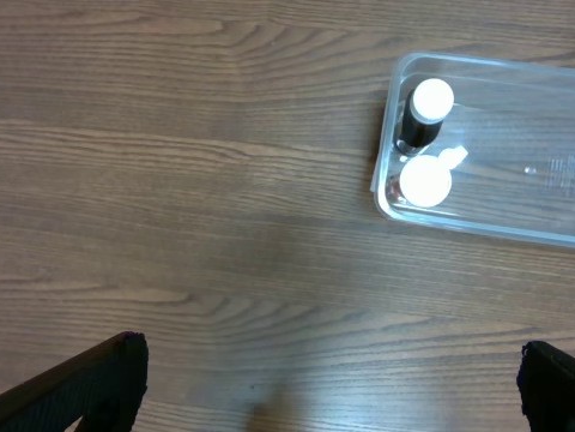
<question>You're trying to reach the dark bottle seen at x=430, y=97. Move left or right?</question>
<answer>Right.</answer>
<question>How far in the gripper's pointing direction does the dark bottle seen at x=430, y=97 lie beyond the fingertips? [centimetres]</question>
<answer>22.2 centimeters.</answer>
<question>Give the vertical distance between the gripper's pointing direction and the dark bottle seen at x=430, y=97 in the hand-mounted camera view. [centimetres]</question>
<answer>Up by 2.5 centimeters.</answer>
